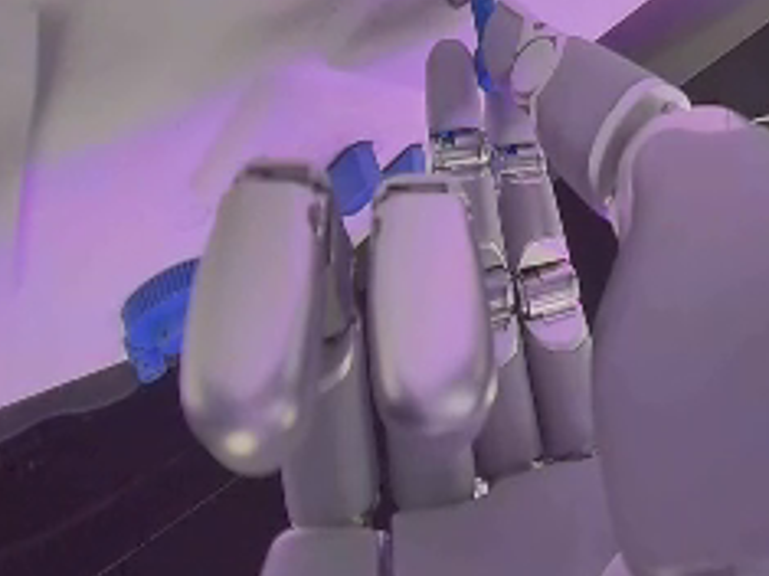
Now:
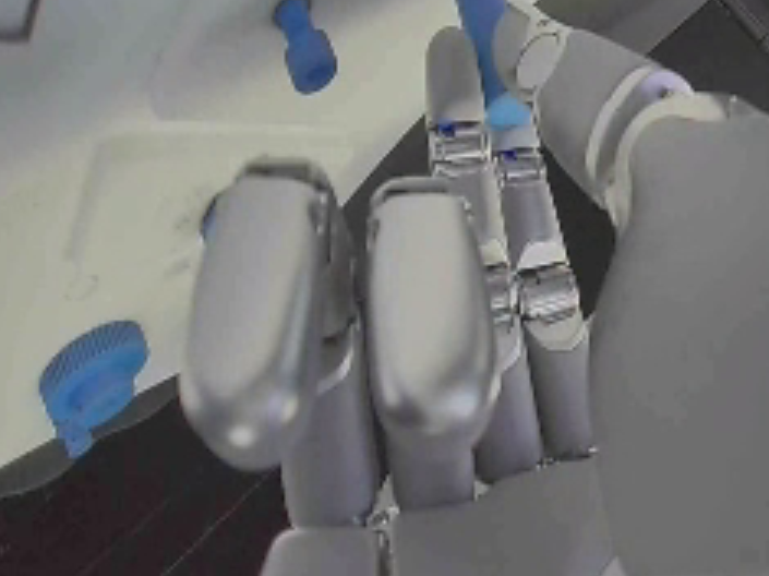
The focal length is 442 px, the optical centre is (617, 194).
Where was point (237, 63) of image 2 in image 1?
[400, 33]
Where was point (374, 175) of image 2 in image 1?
hidden
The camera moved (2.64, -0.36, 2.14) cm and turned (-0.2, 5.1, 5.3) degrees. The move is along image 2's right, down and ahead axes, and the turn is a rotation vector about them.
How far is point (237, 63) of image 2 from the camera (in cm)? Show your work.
Match in image 1: (400, 33)
Lens distortion: too large to triangulate
Depth by eye ~ 9.6 cm
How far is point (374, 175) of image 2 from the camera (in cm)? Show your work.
Match in image 1: hidden, so can't triangulate
Depth by eye ~ 24.8 cm
